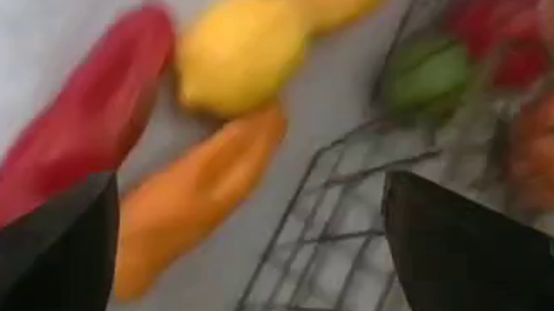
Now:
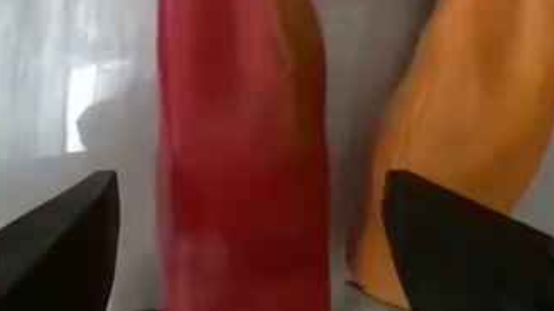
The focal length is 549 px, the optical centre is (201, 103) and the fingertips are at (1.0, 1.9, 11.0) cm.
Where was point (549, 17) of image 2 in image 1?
[238, 185]
